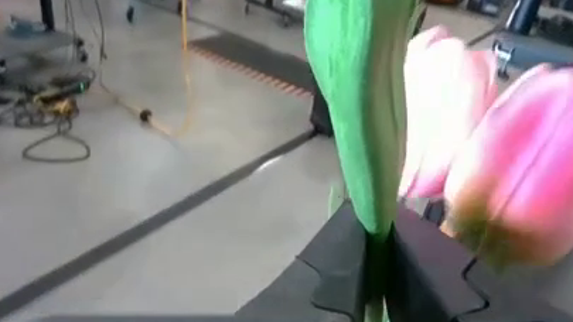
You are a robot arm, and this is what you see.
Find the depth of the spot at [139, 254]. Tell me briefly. I'd estimate 5.5 feet.
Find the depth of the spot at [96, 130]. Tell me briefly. I'd estimate 7.7 feet.
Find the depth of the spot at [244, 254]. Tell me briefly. I'd estimate 5.6 feet.
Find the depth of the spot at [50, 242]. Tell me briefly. I'd estimate 5.5 feet.
